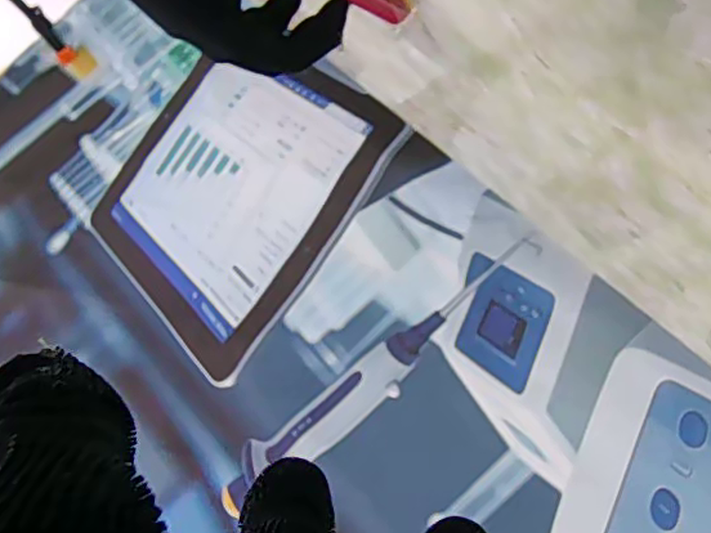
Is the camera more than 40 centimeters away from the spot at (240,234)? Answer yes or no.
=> Yes.
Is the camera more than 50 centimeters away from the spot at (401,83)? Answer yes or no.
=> Yes.
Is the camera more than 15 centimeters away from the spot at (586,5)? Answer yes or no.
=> Yes.
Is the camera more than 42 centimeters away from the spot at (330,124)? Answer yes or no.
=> Yes.
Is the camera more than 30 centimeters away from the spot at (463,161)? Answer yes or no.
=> Yes.
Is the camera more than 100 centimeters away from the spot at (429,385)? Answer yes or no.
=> No.
